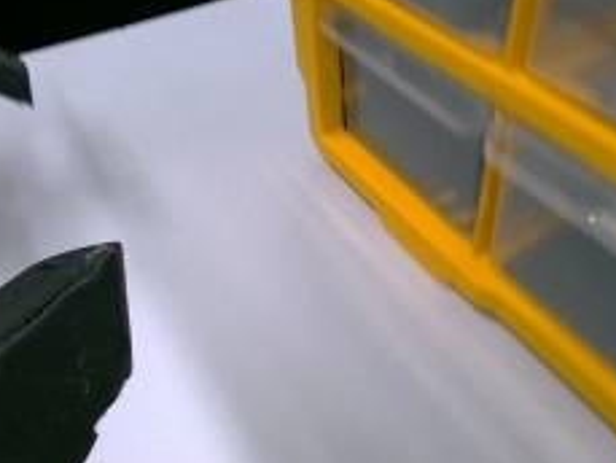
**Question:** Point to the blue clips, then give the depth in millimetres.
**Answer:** Blue clips not found.

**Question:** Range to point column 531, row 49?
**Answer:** 190 mm.

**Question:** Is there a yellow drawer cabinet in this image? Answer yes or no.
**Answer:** Yes.

